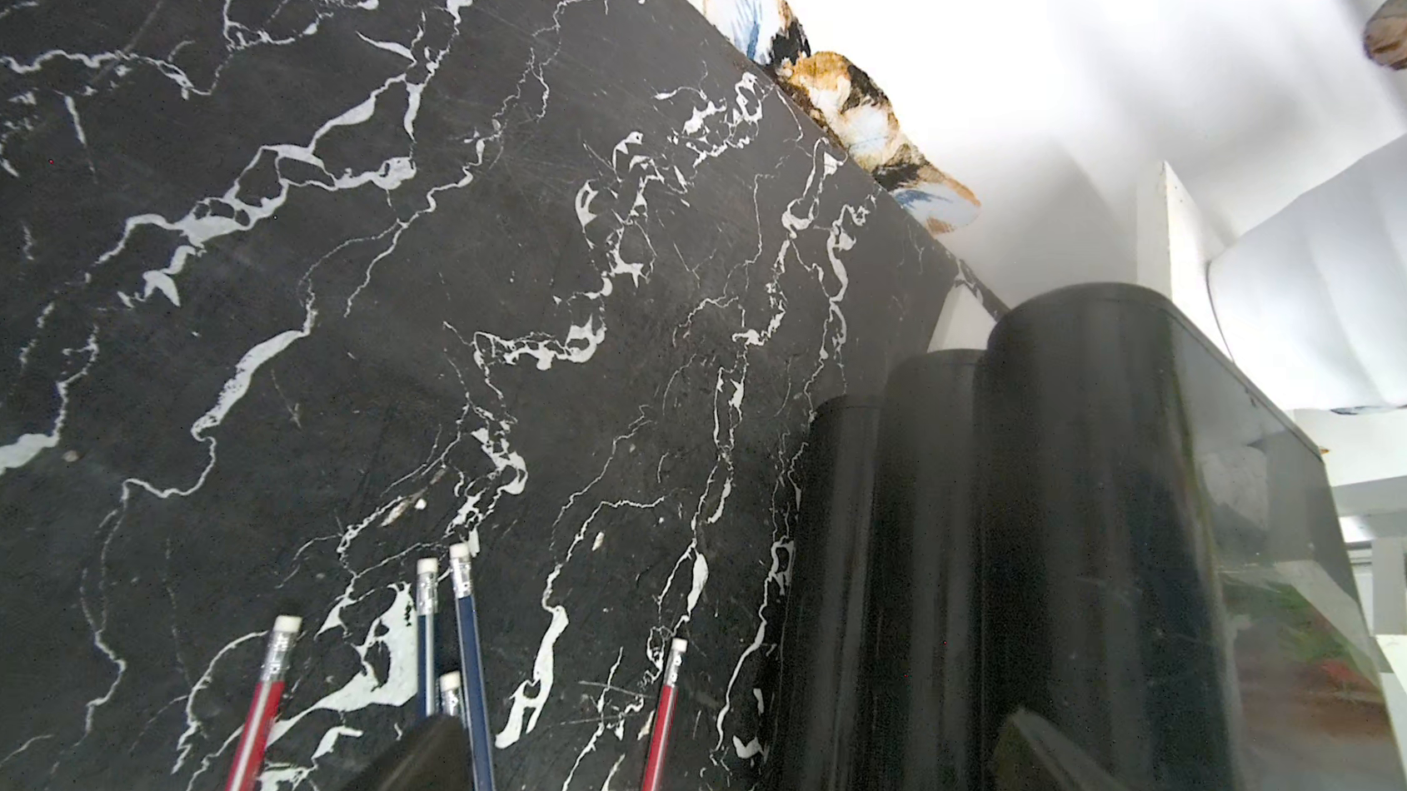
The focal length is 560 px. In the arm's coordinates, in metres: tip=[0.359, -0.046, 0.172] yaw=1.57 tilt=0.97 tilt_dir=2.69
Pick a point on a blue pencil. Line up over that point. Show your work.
Blue pencil: pixel (472, 671)
Spot straight below the gripper: (518, 696)
Gap right in the picture ~ -0.019 m
Gap up in the picture ~ 0.009 m
Picture right, in the arm's axes = (cos(yaw), sin(yaw)) = (cos(1.57), sin(1.57)) = (0.001, 1.000)
Picture up, in the arm's axes = (-sin(yaw), cos(yaw)) = (-1.000, 0.001)
Move = gap right * picture right + gap up * picture up = -0.019 * (0.001, 1.000) + 0.009 * (-1.000, 0.001) = (-0.009, -0.019) m
Goal = tip + move = (0.359, -0.046) + (-0.009, -0.019) = (0.350, -0.065) m
Length of the move = sqrt((-0.009)**2 + (-0.019)**2) = 0.021 m
Lined up already (within 0.02 m)? 0.021 >= 0.02, so no
